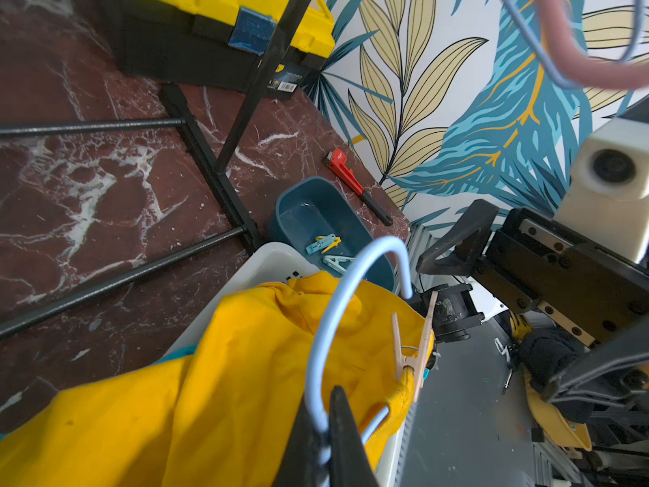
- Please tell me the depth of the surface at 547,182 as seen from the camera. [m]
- 0.590 meters, roughly.
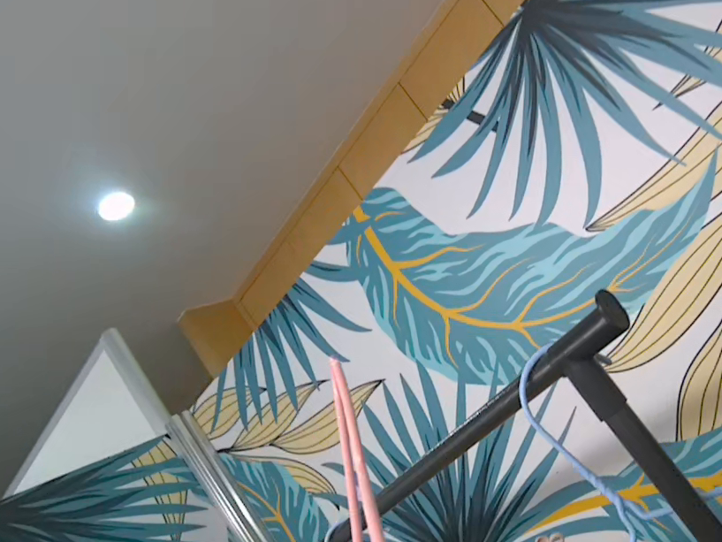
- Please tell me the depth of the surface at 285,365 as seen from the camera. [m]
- 0.989 meters, roughly.
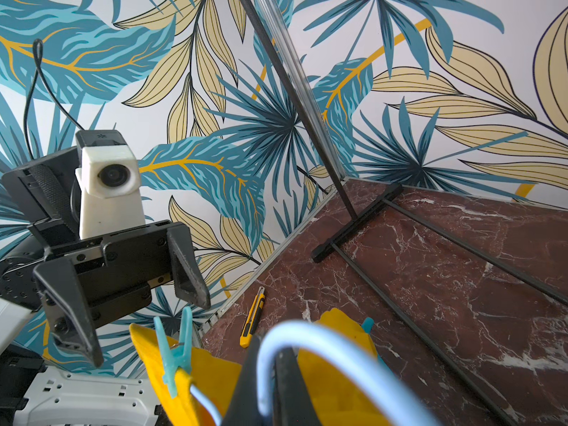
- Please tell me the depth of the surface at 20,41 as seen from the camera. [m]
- 0.427 meters, roughly.
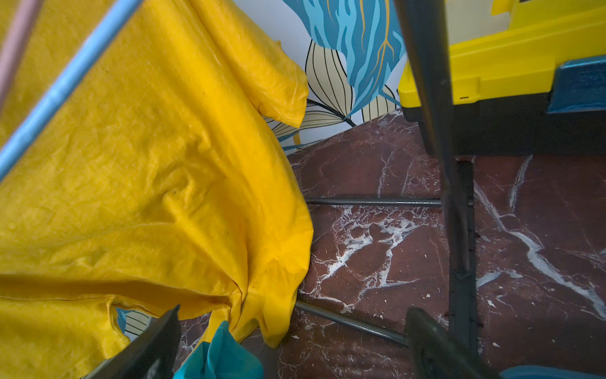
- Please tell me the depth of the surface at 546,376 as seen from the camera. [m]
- 0.200 meters, roughly.
